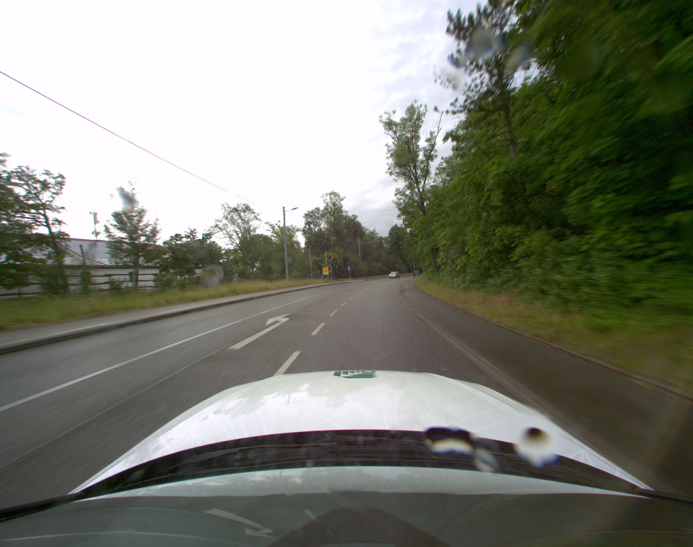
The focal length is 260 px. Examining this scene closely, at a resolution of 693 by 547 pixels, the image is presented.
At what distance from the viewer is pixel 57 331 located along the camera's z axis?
6.64 m

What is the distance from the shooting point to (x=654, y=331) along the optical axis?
3.51m

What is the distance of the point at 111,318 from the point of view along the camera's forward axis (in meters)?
8.88

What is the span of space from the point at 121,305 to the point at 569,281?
16.6 m

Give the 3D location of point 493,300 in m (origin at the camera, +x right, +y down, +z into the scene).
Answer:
(4.09, 0.82, 7.43)

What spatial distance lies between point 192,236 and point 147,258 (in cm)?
2476

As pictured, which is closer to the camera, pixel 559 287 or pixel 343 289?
pixel 559 287

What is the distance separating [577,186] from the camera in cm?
545

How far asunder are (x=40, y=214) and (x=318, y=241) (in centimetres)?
4746

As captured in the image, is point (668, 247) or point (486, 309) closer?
point (668, 247)

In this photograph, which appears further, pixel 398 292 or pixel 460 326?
pixel 398 292

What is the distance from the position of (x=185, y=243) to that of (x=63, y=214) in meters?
14.0

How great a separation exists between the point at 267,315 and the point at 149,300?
8.31 m

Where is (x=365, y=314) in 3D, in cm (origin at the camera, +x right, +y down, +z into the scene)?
(52, 156, 971)

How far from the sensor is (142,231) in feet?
62.2

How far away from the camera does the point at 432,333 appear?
640cm

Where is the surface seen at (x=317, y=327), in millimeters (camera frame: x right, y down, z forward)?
(-948, 1530, 7294)

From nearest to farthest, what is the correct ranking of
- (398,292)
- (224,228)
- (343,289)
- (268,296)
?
(268,296), (398,292), (343,289), (224,228)

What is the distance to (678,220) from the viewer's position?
13.9ft

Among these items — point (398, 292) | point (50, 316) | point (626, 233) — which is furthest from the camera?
point (398, 292)

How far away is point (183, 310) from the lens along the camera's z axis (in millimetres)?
10255

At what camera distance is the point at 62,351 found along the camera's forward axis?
17.1 feet

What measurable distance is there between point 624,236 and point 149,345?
32.3 feet
